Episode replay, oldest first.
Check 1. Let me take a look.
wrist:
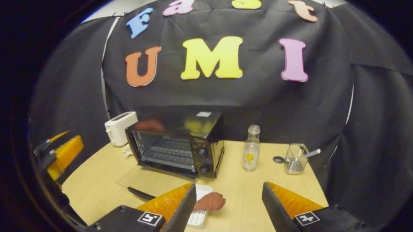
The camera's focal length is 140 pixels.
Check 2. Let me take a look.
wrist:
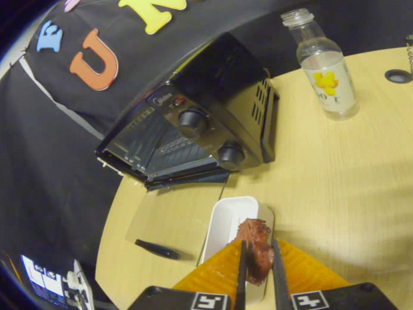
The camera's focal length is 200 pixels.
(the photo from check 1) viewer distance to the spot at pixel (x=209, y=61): 715 millimeters
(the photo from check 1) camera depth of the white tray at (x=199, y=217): 252 millimeters
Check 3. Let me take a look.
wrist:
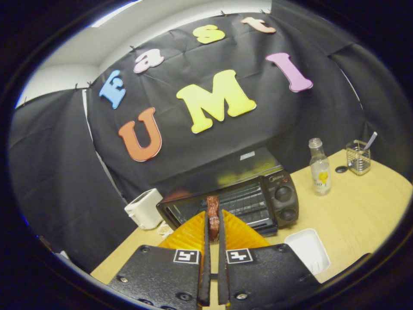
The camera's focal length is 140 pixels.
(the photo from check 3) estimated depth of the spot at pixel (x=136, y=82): 693 millimeters
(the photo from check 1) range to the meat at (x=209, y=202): 257 millimeters
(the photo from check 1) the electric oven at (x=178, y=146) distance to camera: 606 millimeters
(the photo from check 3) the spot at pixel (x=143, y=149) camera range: 752 millimeters
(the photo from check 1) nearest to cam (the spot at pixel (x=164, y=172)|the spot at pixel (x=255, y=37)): The spot at pixel (x=164, y=172)
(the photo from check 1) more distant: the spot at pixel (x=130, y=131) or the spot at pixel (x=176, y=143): The spot at pixel (x=176, y=143)
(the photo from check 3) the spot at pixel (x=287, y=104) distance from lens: 563 millimeters
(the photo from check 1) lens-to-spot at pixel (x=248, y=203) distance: 310 millimeters
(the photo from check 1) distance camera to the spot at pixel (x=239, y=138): 785 millimeters
